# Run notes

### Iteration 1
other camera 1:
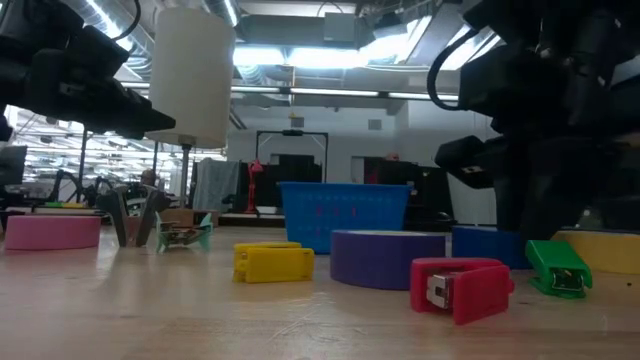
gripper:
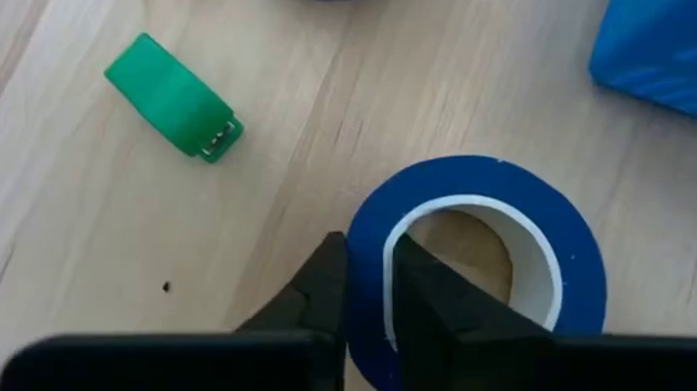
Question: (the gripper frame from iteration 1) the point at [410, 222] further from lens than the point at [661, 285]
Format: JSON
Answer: {"estimate": false}


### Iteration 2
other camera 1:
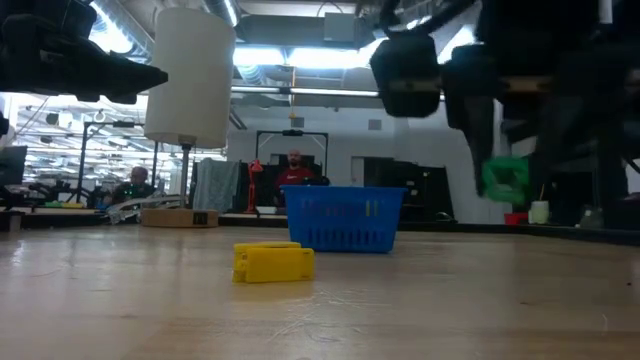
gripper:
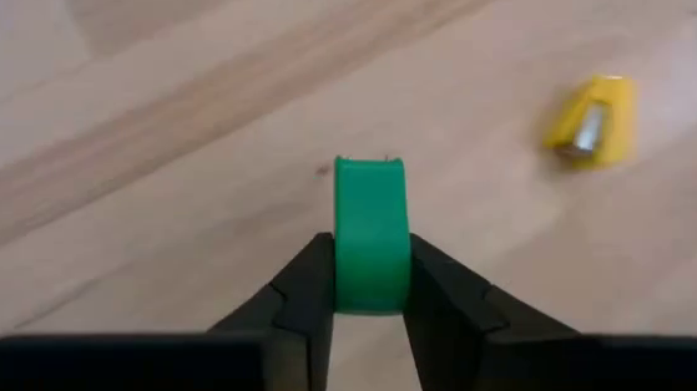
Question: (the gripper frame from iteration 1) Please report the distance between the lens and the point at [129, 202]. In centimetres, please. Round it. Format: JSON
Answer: {"estimate_cm": 12}

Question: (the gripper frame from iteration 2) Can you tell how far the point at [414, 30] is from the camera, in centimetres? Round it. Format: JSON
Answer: {"estimate_cm": 17}

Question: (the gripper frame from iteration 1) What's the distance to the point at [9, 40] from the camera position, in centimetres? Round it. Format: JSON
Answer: {"estimate_cm": 12}

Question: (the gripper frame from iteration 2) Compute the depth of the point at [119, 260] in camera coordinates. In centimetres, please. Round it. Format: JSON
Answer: {"estimate_cm": 14}

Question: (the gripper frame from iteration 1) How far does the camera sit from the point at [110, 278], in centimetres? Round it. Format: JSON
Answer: {"estimate_cm": 12}

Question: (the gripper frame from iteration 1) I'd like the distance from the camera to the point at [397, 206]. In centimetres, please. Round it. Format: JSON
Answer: {"estimate_cm": 10}

